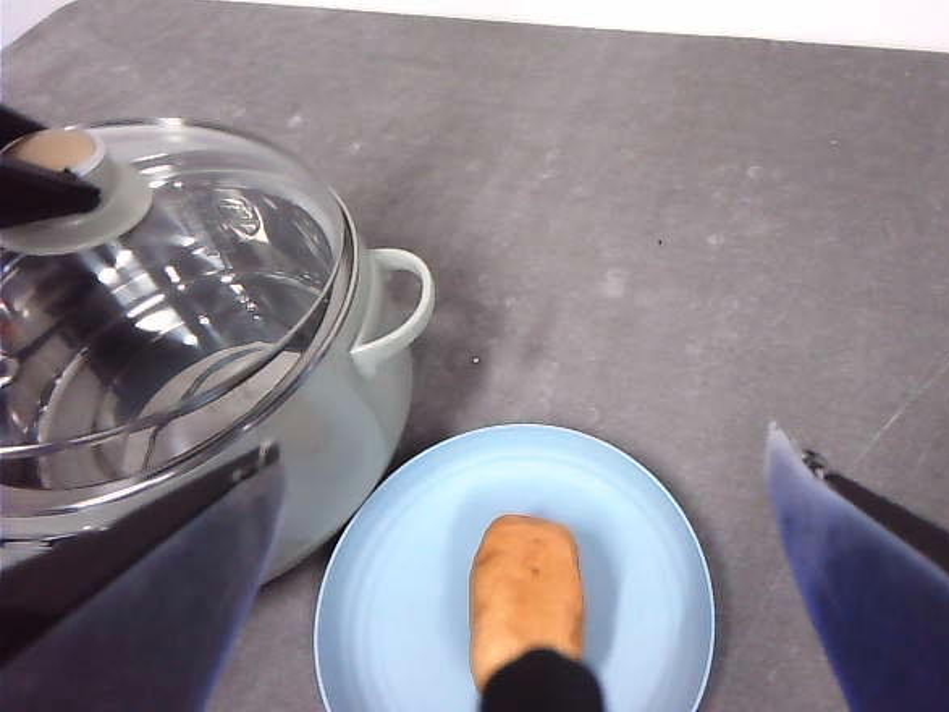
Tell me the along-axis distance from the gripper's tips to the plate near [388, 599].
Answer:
19.7 cm.
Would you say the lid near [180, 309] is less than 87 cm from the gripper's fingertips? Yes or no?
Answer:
Yes.
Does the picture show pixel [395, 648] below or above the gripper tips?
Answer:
Below.
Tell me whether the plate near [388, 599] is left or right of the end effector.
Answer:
Left.
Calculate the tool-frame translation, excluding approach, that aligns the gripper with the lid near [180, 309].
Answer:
Left: 22.3 cm, down: 9.0 cm.
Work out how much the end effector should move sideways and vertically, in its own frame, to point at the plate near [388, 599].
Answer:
Left: 7.5 cm, down: 20.9 cm.
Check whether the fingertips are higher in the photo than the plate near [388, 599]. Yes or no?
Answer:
Yes.
